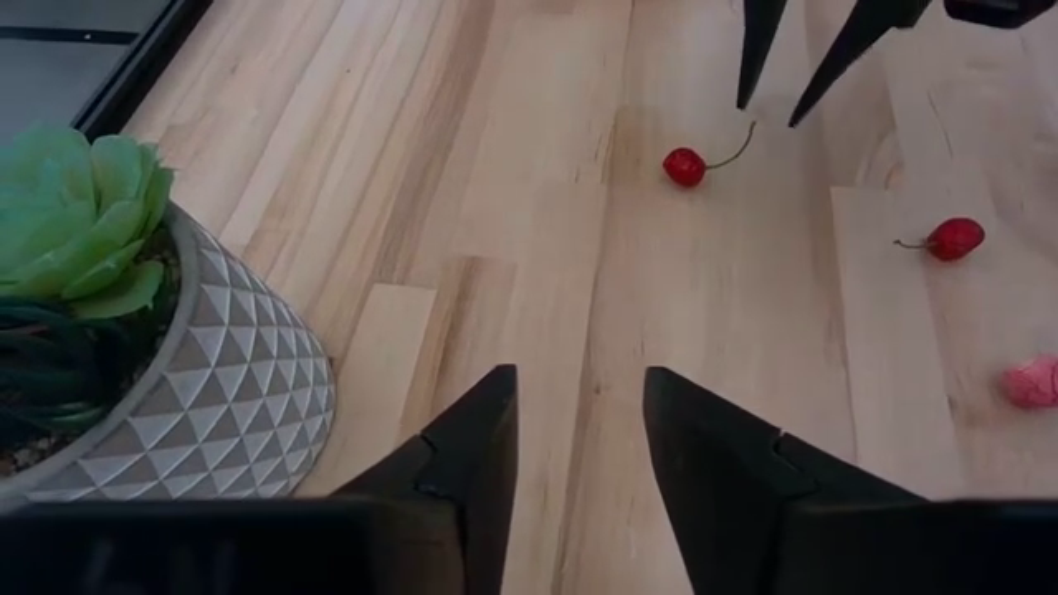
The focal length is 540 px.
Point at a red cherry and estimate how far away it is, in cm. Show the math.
Location: (685, 166)
Edges: (670, 152), (700, 183)
Size in the image = √((700 - 670)² + (183 - 152)²) = 43 px
Physical size ≈ 2.7 cm
Distance = focal length × physical size / size in the image = 540 × 2.7 / 43 = 33.9 cm
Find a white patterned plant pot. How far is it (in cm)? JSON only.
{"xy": [215, 430], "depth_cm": 20.5}
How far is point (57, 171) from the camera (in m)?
0.185
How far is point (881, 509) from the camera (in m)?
0.045
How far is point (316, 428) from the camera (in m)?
0.273
